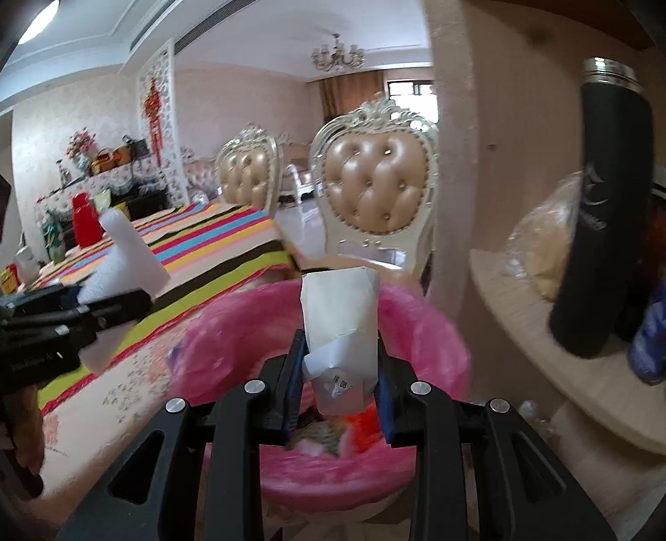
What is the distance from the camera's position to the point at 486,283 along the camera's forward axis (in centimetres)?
24.9

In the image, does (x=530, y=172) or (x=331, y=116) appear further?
(x=331, y=116)

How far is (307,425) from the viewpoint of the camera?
0.248 meters

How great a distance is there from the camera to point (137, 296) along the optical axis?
122 mm

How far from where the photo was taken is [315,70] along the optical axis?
13.431 ft

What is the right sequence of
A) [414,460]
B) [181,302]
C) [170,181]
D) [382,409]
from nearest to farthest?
[382,409], [414,460], [181,302], [170,181]

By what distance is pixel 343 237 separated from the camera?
1052 mm

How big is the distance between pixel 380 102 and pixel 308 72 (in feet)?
15.579

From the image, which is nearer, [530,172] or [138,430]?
[138,430]

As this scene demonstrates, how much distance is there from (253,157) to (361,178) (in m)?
0.717

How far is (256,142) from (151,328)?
129.5 cm

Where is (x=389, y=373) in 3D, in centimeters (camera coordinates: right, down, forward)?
(2.0, 3.7, 8.8)

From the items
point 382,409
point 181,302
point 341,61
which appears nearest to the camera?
point 382,409

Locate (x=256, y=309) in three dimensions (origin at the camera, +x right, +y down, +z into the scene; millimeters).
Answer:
(-80, 41, 264)

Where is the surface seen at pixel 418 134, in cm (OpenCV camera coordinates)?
(28.7, -45.8, 76.6)

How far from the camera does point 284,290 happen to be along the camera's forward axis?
0.930ft

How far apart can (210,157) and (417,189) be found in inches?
138.36

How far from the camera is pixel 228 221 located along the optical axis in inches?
26.27

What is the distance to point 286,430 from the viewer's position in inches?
2.52

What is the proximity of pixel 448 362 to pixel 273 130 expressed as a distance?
16.472 feet

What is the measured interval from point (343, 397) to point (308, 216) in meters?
3.757

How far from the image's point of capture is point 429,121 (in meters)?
0.727
